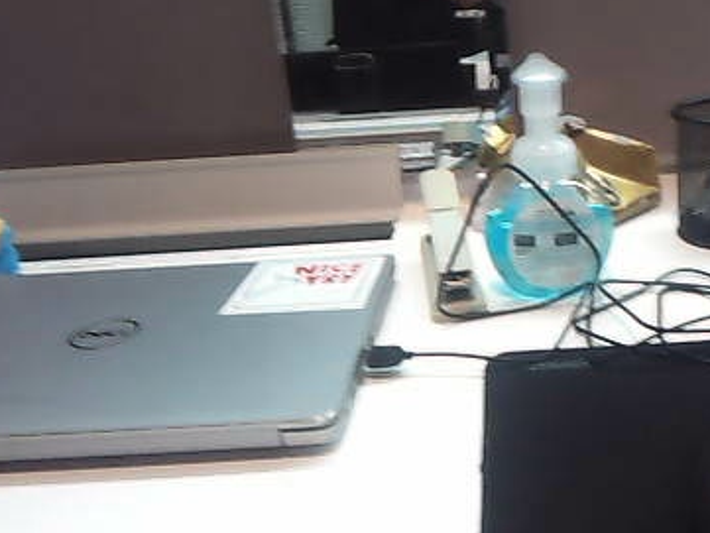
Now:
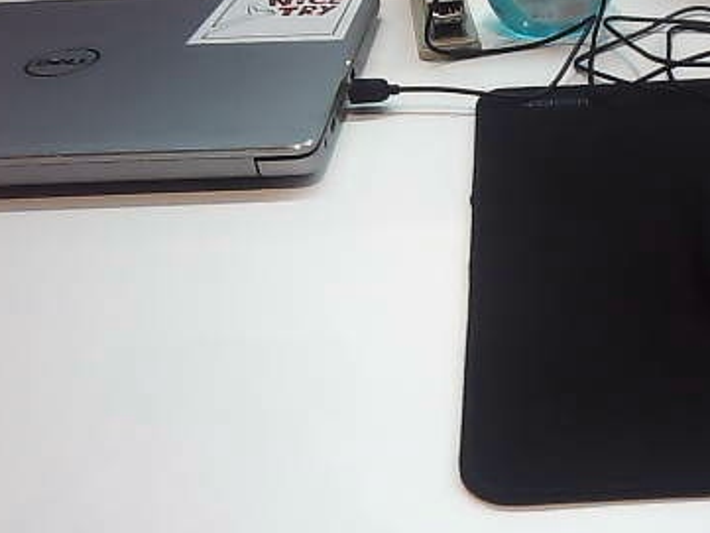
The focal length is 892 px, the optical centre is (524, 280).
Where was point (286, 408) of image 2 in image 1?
out of view
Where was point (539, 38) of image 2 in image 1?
[541, 299]
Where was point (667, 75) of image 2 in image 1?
[659, 339]
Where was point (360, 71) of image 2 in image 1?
[377, 337]
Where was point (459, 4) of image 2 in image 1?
[467, 273]
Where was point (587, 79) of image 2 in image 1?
[586, 342]
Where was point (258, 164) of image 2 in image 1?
[283, 435]
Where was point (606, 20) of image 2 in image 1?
[601, 283]
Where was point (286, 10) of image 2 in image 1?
[311, 279]
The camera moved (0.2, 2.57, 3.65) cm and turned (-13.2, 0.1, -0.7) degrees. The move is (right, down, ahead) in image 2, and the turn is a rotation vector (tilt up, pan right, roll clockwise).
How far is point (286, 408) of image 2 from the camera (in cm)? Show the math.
In image 1: out of view, so can't triangulate
Estimated depth: about 30.0 cm
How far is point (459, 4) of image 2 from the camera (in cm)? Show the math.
In image 1: (467, 273)
Lens distortion: small
Corrected for the turn = (467, 273) rotated by (13.2, -0.1, 0.7) degrees = (465, 63)
Shift in y = 63 - 4 = 59 px
Pixels from centre = 63 - 280 = -217 px
Depth = (focal length * move down - pixels from centre * move ahead) / shift = (892 * 2.57 - (-217) * 3.65) / 59 = (2292.44 - (-792.05)) / 59 = 3084.49 / 59 = 52.3 cm
